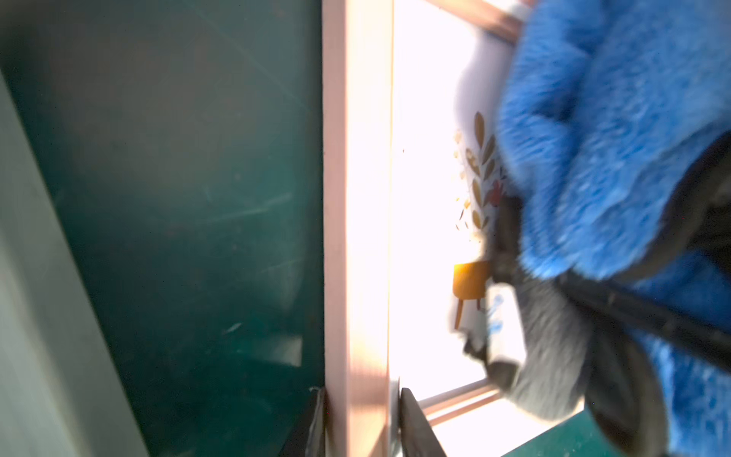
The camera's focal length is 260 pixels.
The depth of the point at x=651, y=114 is 6.2 cm.
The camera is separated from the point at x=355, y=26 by 7.1 cm.
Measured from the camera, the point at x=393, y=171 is 7.8 cm away.
